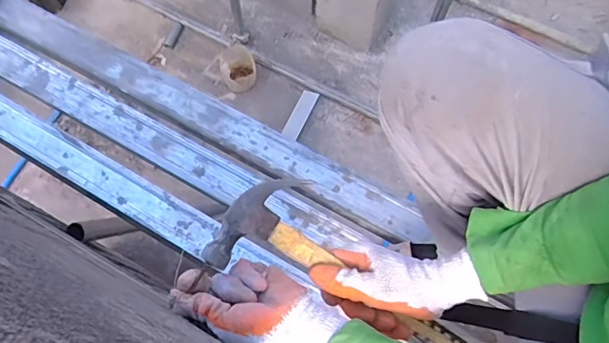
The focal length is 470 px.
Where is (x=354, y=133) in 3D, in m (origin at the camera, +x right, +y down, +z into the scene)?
(0.235, -0.180, 2.295)

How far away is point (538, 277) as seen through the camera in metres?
0.44

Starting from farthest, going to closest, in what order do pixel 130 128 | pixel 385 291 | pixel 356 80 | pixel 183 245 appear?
pixel 356 80, pixel 130 128, pixel 183 245, pixel 385 291

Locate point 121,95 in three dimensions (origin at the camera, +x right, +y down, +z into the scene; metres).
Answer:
(-0.358, -0.148, 0.908)

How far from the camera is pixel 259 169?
2.826ft

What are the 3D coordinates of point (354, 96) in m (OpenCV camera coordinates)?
(0.231, -0.354, 2.275)

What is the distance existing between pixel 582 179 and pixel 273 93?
6.381 ft

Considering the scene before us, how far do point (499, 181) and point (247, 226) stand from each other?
243 mm

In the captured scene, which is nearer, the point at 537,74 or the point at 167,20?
the point at 537,74

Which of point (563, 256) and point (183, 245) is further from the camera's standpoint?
point (183, 245)

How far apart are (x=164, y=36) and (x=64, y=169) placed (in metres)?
1.71

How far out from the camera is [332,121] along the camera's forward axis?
2270 mm

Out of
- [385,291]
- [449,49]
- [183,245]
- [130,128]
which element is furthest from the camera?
[130,128]

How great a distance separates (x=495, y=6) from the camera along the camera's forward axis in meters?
2.42

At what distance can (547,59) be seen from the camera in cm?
42.5

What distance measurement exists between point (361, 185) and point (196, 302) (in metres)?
0.45

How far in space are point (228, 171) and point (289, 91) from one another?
4.968 feet

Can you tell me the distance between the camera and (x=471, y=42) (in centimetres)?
40.1

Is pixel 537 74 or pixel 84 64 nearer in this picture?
pixel 537 74

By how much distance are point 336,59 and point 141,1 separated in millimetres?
1042

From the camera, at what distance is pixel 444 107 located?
16.06 inches

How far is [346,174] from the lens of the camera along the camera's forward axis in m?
0.84

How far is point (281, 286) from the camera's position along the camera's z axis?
45.5 centimetres
